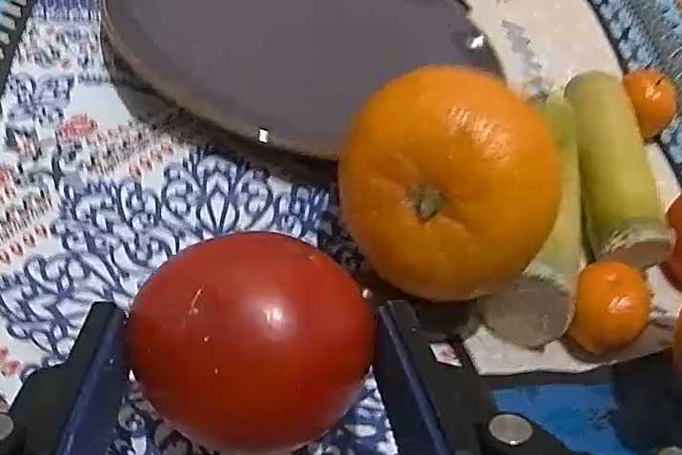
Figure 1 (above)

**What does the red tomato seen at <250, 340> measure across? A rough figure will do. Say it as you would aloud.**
Forty-six millimetres

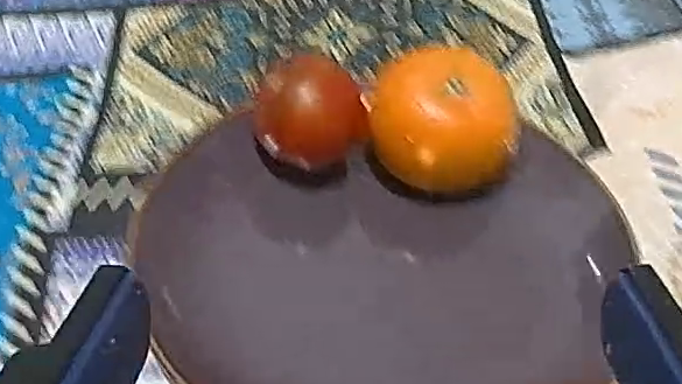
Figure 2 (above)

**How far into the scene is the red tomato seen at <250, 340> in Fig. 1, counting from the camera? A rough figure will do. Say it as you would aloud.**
Ninety-eight millimetres

